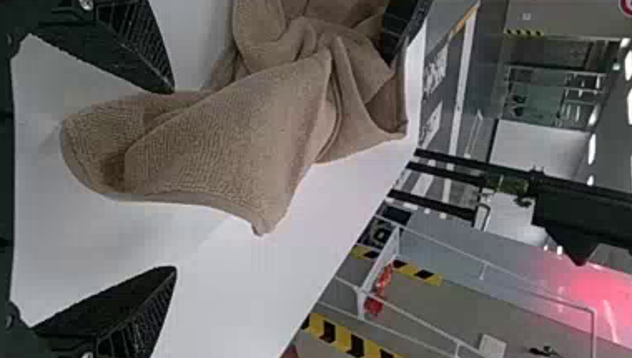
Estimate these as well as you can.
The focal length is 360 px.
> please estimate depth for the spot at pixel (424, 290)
About 233 cm.
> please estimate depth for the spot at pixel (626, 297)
About 215 cm.
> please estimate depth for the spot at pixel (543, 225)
About 191 cm.
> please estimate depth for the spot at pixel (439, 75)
About 397 cm.
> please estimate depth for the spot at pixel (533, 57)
About 739 cm.
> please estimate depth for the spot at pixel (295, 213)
About 47 cm.
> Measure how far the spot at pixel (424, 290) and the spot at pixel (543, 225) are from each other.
About 81 cm.
